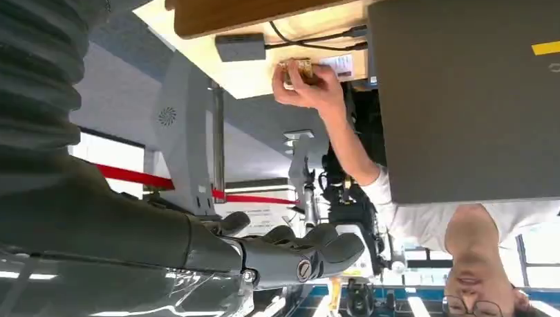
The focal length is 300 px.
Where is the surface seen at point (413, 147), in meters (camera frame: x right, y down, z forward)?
(0.125, -0.011, 0.278)

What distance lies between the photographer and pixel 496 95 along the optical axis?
273 millimetres

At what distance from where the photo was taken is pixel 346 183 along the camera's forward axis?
2206 mm

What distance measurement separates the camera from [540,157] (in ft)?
0.80

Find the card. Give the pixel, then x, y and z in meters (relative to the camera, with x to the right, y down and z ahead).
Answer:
[303,69], at (0.041, -0.156, 0.525)

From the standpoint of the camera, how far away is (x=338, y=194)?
2.10 metres

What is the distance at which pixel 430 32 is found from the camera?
0.32 m

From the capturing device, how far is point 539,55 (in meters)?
0.28

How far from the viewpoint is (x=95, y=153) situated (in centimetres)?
332.3

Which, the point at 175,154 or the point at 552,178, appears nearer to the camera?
the point at 552,178

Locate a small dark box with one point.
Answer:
(240,48)

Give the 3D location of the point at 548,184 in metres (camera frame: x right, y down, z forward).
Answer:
(0.214, 0.021, 0.235)

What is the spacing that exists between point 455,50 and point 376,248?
192.1 centimetres

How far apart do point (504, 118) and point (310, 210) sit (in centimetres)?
197.9

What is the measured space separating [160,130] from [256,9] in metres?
1.38

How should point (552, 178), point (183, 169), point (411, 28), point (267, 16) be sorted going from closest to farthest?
1. point (267, 16)
2. point (552, 178)
3. point (411, 28)
4. point (183, 169)

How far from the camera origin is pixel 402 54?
0.32 m

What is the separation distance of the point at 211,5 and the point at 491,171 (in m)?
0.26

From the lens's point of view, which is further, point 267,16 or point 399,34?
point 399,34
